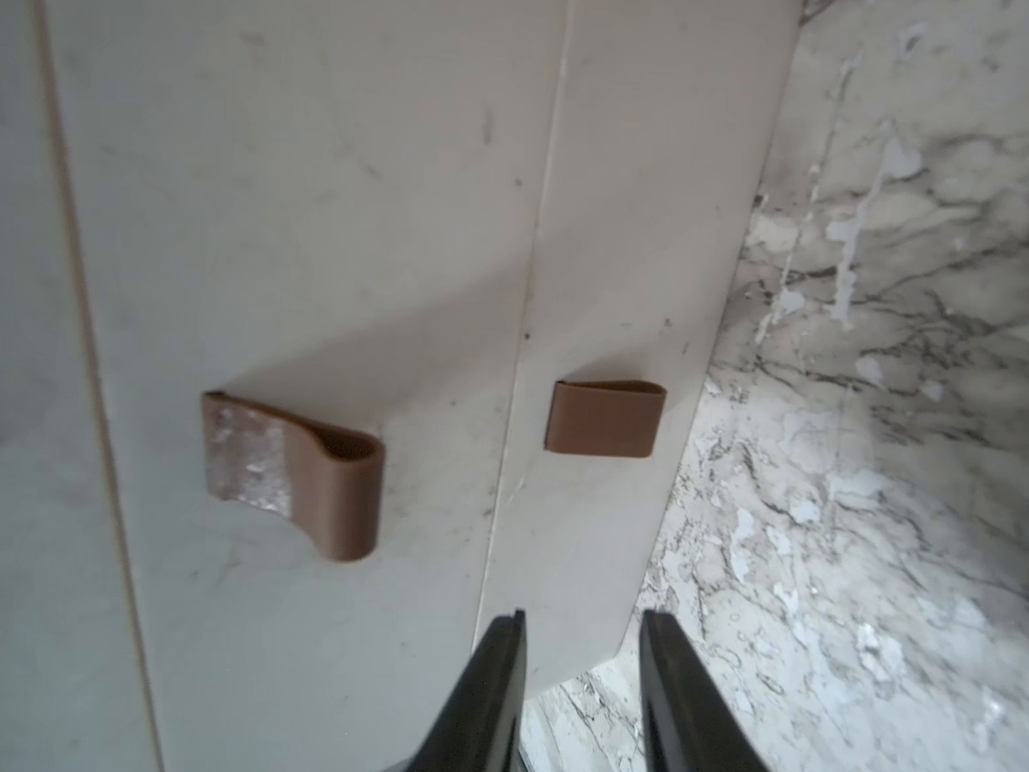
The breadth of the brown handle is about 0.02 meters.
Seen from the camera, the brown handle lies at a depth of 0.13 meters.
